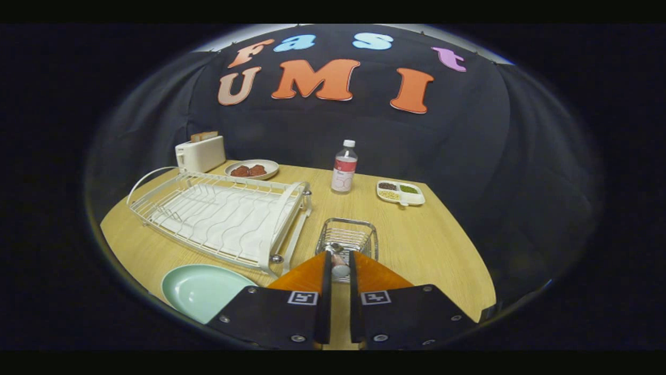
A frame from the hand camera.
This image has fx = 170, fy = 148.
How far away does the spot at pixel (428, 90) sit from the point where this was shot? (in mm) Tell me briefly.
485 millimetres.

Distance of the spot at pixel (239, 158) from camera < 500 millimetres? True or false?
False

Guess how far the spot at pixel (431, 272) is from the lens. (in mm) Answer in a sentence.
It's roughly 276 millimetres from the lens.

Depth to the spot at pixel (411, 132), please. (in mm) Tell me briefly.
Around 585 millimetres.

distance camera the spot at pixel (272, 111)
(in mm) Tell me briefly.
About 610 millimetres from the camera.

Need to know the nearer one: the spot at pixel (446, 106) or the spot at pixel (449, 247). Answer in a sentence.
The spot at pixel (449, 247) is closest.

